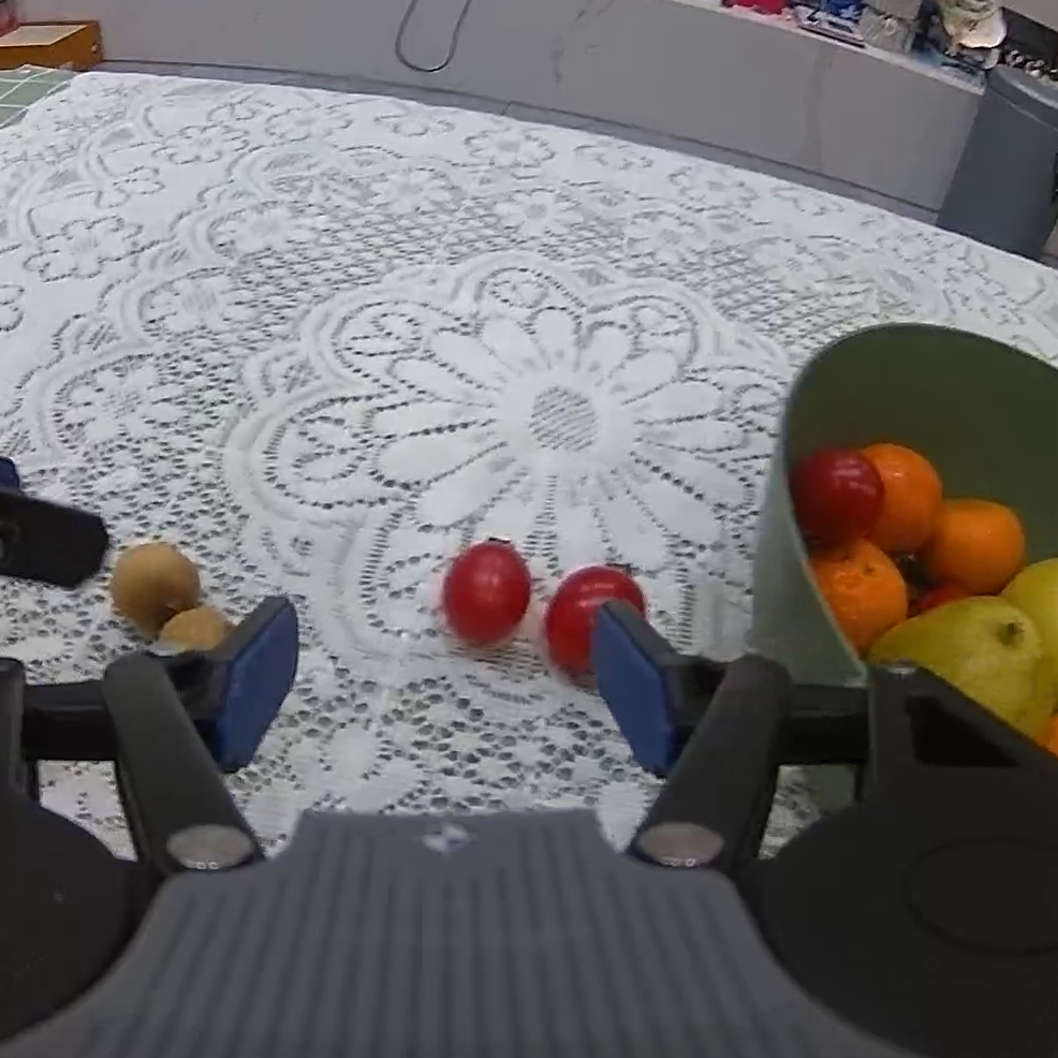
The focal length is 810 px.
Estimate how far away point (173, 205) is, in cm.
43.9
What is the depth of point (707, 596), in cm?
26.5
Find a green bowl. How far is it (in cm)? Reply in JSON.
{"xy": [1004, 425], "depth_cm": 25.9}
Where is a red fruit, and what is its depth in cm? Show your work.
Location: (486, 590)
Edges: (462, 639), (509, 545)
Apparent size = √((509 - 462)² + (639 - 545)²) = 105 px
Physical size ≈ 3.2 cm
Distance from the camera = focal length × physical size / apparent size = 810 × 3.2 / 105 = 24.7 cm
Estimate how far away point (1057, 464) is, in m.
0.249
